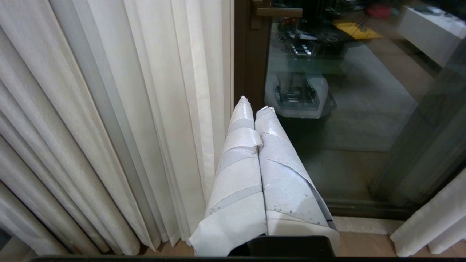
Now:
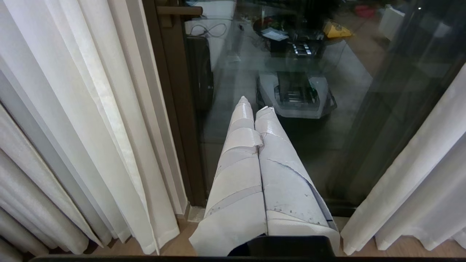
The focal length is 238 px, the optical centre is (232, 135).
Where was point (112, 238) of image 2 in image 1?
[161, 242]
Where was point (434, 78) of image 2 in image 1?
out of view
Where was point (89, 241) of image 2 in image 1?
[140, 244]
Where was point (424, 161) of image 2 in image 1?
out of view
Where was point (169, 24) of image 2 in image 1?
[259, 26]
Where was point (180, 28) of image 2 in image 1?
[266, 31]
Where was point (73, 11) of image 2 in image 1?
[194, 14]
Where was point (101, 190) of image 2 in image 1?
[165, 194]
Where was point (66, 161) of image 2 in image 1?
[139, 164]
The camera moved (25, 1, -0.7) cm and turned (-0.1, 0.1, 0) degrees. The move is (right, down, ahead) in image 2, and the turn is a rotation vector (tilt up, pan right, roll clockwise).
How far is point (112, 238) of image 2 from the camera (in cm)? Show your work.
In image 1: (161, 242)
Lens distortion: small
With the camera's turn undone = (161, 242) rotated by (0.1, -0.1, 0) degrees = (161, 242)
Parallax in x = 161 − 112 = 49 px
Pixels from centre = 161 − 232 = -71 px
Depth = (focal length × move right − pixels from centre × move ahead) / parallax = (238 × 25 − (-71) × (-0.7)) / 49 = (5950 − 49.7) / 49 = 5900.3 / 49 = 120.4 cm
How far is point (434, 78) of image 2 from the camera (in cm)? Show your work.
In image 1: out of view, so can't triangulate
Depth ≈ 74.2 cm
